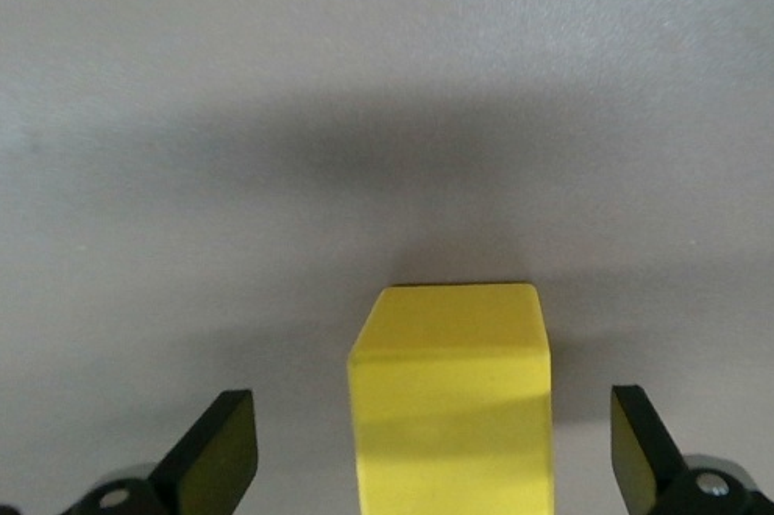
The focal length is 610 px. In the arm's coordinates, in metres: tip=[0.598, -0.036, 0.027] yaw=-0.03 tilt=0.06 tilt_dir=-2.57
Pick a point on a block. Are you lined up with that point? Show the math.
Block: at (450, 359)
Spot straight below the gripper: (433, 398)
Error right in the picture: about 0.005 m
Error up in the picture: about 0.017 m
Picture right, in the arm's axes = (cos(yaw), sin(yaw)) = (cos(-0.03), sin(-0.03)) = (1.000, -0.030)
Picture up, in the arm's axes = (-sin(yaw), cos(yaw)) = (0.030, 1.000)
Move = error right * picture right + error up * picture up = 0.005 * (1.000, -0.030) + 0.017 * (0.030, 1.000) = (0.006, 0.017) m
New position = tip + move = (0.598, -0.036) + (0.006, 0.017) = (0.604, -0.019) m
Length of the move = sqrt(0.006^2 + 0.017^2) = 0.018 m
Lined up (within 0.02 m)? 0.018 < 0.02, so yes
